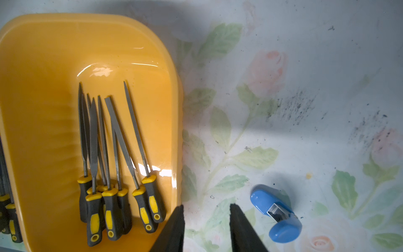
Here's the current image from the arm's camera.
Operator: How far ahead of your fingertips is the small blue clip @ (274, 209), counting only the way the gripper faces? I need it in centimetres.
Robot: Approx. 5.5 cm.
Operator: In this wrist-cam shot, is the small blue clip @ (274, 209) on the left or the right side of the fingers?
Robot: Right, judging by the image.
